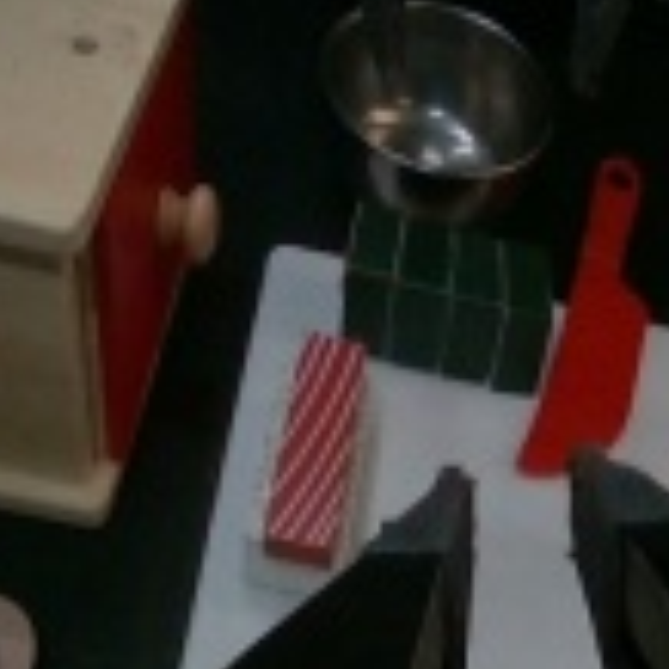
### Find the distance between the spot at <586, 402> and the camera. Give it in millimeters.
393 millimeters

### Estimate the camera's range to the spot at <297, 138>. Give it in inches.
19.2 inches

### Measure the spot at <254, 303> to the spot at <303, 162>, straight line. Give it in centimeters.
7.9 centimeters

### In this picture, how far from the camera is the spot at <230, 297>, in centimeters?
42.2 centimeters

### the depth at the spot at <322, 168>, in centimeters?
47.6 centimeters

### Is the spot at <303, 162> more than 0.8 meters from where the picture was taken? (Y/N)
N

